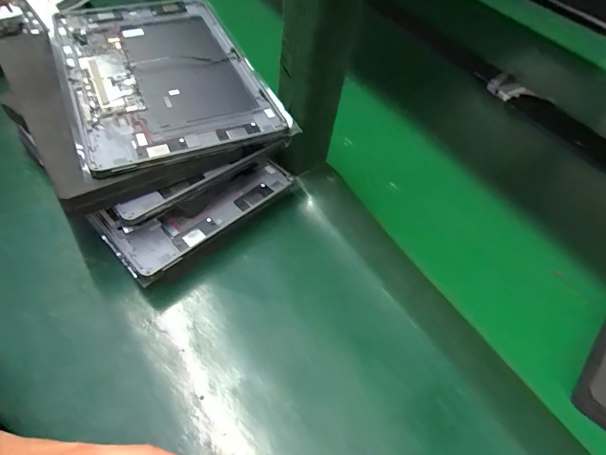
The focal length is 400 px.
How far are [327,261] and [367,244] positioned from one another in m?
0.046

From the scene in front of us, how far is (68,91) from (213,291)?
223mm

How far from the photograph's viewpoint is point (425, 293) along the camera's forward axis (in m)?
0.363

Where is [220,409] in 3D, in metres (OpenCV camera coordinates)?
(-0.060, 0.130, 0.285)

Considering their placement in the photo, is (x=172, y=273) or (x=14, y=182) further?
(x=14, y=182)

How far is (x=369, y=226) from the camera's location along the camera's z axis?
0.405 metres

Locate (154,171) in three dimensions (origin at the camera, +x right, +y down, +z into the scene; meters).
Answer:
(-0.118, -0.044, 0.315)

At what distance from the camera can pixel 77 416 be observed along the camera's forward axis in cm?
28.3

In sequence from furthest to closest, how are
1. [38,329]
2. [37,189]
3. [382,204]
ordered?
[382,204] > [37,189] > [38,329]

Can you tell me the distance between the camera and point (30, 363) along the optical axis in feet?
0.998

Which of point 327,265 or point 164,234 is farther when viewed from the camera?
point 327,265

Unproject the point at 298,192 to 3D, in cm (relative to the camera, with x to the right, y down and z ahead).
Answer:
(-0.5, -3.4, 39.3)

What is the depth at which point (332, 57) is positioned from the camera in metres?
0.323

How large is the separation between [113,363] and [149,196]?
134 mm

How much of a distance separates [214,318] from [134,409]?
87mm

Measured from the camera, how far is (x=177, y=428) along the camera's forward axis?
0.900ft

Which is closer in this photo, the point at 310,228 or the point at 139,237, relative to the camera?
the point at 139,237

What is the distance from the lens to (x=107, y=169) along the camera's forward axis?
0.982 ft

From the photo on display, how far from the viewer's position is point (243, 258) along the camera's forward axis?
357mm

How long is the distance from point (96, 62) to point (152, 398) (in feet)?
1.024

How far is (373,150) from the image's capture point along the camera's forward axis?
50.1 centimetres

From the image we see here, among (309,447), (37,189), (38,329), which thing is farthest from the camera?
(37,189)

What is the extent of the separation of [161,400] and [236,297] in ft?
0.318
